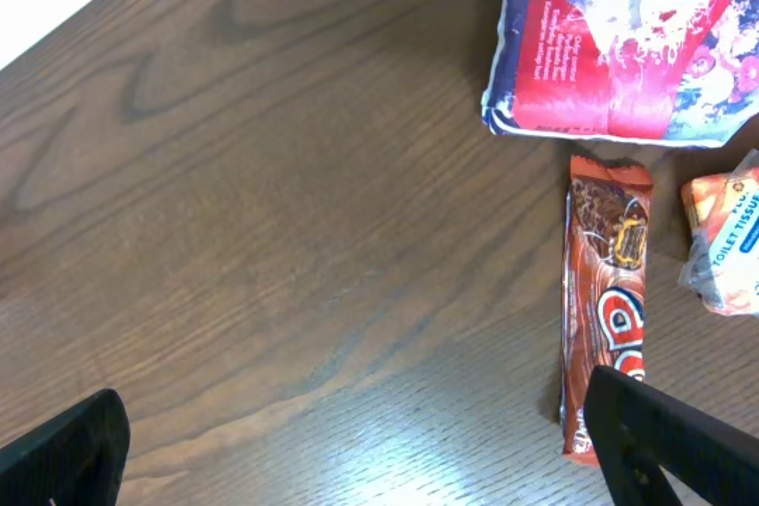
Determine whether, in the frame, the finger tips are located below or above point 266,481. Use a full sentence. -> The finger tips appear above point 266,481 in the frame.
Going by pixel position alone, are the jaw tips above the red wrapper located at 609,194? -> No.
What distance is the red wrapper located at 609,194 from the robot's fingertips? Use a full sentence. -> The gap from the gripper tips to the red wrapper located at 609,194 is around 9.5 in.
